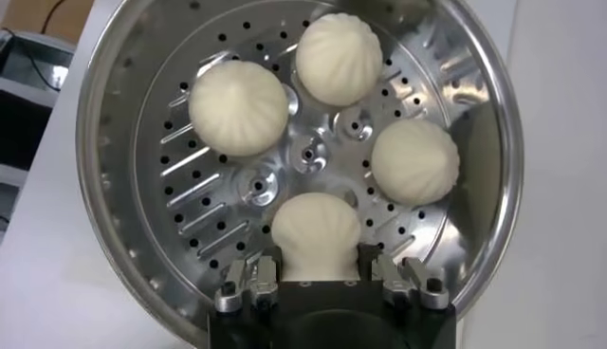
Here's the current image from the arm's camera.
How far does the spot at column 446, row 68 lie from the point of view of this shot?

Approximately 27.3 cm.

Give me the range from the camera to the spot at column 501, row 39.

Approximately 49.3 cm.

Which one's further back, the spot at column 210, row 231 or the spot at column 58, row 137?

The spot at column 58, row 137.

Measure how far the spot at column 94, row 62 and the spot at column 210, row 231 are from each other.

Approximately 13.9 cm.

